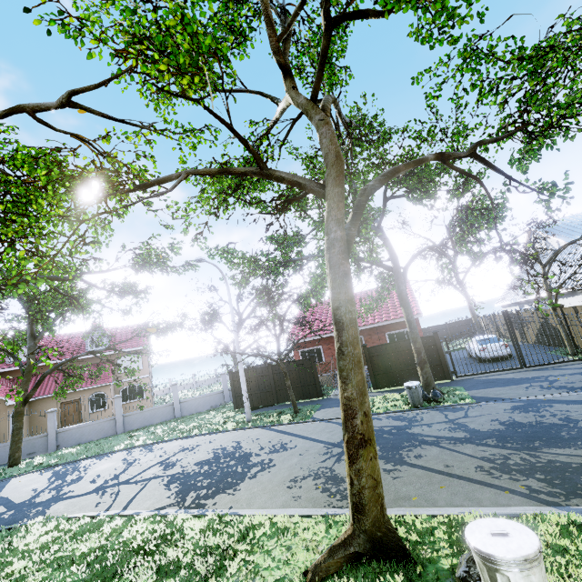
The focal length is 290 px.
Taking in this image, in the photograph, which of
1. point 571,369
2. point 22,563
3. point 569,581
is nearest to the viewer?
point 569,581

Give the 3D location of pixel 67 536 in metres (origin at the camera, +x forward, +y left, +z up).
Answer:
(7.02, 5.38, -5.91)

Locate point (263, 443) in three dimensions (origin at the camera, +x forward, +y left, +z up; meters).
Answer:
(11.42, 1.09, -5.98)

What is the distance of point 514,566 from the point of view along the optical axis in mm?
2740

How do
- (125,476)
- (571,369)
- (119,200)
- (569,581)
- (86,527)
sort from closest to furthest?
(569,581)
(86,527)
(119,200)
(125,476)
(571,369)

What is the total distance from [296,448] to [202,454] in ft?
13.8

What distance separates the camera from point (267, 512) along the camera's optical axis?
6.35 metres

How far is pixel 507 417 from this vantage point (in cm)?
898

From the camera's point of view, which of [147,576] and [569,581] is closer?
[569,581]

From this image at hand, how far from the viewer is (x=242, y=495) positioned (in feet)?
24.5

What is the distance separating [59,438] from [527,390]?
2556cm

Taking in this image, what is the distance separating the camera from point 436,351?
15.4 meters

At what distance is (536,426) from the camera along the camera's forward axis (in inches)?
312

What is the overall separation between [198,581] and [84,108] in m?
11.1

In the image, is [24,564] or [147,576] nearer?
[147,576]

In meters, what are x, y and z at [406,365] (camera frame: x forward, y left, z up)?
(15.88, -6.28, -4.04)

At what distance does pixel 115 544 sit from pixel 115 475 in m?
6.15

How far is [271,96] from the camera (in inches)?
371

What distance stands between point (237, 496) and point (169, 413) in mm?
16155

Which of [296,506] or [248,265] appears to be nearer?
[296,506]

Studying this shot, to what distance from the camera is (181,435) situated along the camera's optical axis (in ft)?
50.5

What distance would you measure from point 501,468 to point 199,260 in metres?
13.5

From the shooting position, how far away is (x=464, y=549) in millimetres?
4188
